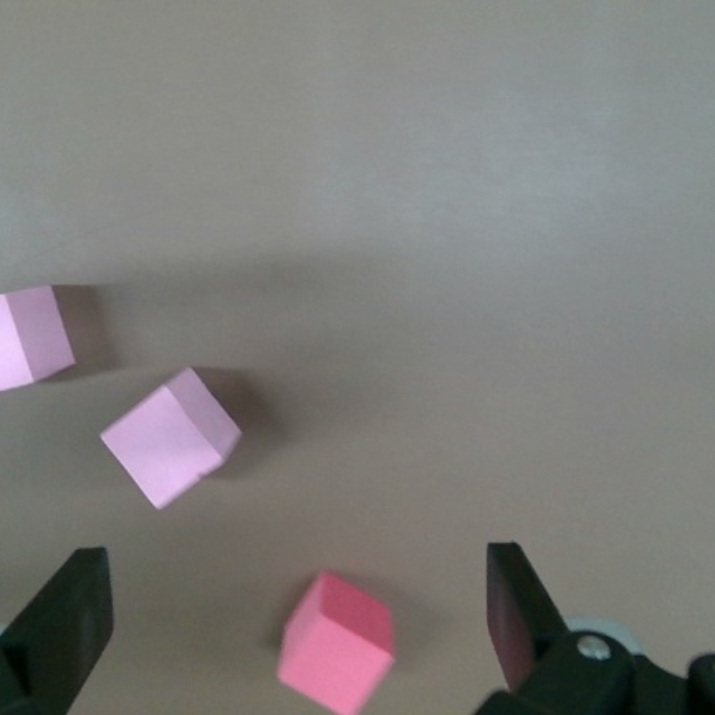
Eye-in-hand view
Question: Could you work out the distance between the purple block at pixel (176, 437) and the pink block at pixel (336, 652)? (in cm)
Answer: 18.7 cm

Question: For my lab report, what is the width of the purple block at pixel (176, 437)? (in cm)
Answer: 7.6 cm

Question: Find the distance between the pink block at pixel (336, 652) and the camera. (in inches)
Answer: 17.4 in

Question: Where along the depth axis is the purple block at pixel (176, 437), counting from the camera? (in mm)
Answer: 425 mm

